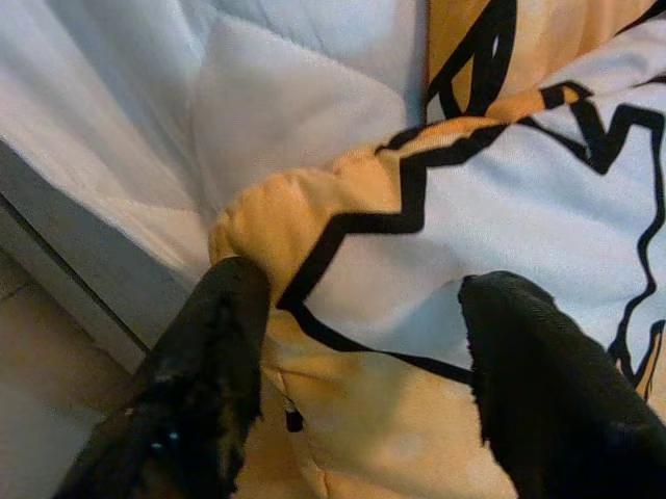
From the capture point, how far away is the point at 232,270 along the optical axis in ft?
0.33

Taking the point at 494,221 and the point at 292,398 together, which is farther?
the point at 292,398

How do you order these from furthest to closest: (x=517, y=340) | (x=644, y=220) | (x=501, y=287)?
(x=644, y=220)
(x=501, y=287)
(x=517, y=340)

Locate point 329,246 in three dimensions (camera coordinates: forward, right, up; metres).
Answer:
(0.104, 0.000, 0.000)

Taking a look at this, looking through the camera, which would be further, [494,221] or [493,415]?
[494,221]

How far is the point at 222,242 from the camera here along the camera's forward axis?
11.1 cm

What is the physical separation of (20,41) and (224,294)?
116 millimetres

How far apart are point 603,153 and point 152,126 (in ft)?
0.47

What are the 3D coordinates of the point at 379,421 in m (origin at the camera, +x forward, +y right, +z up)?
(0.125, 0.015, -0.052)

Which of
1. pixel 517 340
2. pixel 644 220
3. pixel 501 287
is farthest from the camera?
pixel 644 220

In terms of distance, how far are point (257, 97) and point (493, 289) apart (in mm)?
92

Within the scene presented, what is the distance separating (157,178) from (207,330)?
10.2 centimetres

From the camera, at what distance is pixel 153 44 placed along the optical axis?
131mm

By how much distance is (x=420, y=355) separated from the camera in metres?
0.12

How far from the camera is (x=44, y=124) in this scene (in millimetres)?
143

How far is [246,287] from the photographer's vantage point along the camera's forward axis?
0.311 feet

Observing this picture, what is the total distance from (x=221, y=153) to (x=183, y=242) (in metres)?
0.04

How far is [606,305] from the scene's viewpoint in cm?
12.9

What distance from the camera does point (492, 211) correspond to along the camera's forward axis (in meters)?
0.10

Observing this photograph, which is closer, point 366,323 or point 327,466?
point 366,323

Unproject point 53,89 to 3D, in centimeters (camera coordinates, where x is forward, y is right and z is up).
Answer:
(14.0, -9.1, 5.2)

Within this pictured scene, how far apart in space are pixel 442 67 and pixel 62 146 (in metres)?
0.13

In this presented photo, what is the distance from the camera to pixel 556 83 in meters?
0.13
